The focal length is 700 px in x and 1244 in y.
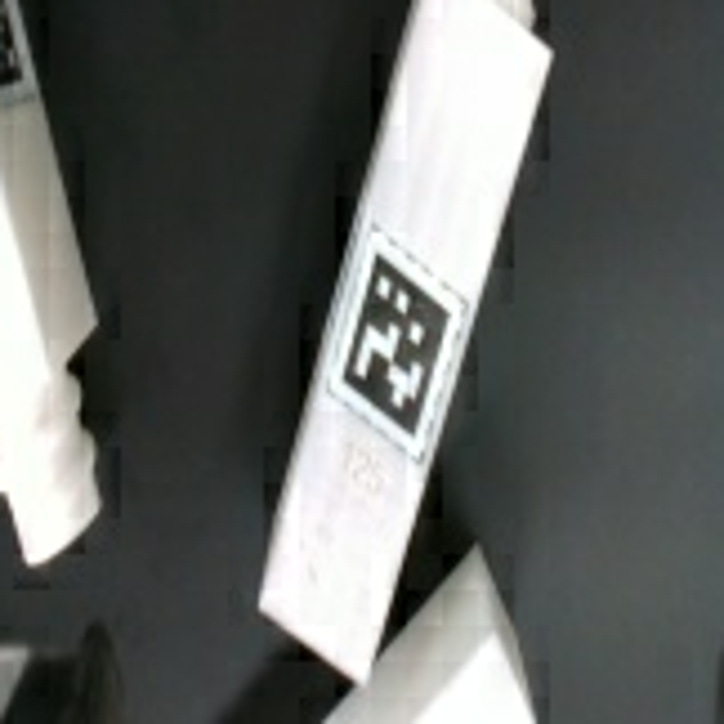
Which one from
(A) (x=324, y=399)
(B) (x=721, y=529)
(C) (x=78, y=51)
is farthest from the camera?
(B) (x=721, y=529)

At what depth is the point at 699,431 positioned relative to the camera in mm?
206

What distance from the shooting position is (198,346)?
202mm

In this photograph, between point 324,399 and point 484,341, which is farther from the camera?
point 484,341

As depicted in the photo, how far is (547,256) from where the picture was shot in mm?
198

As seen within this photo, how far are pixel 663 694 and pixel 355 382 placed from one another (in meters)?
0.121

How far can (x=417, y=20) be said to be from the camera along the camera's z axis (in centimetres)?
15.8

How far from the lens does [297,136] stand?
0.193m

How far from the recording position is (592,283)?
19.9 cm

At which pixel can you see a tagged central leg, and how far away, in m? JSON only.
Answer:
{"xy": [417, 310], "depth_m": 0.166}

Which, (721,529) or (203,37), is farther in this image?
(721,529)

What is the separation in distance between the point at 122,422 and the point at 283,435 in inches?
1.82

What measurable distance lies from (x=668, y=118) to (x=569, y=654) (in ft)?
0.309

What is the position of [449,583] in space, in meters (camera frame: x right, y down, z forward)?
(0.026, 0.037, 0.209)

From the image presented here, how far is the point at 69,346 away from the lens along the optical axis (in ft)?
0.601

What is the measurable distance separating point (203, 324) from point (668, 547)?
0.143m

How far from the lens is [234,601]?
0.705 feet

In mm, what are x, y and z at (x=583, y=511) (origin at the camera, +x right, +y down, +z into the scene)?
(66, 25, 210)
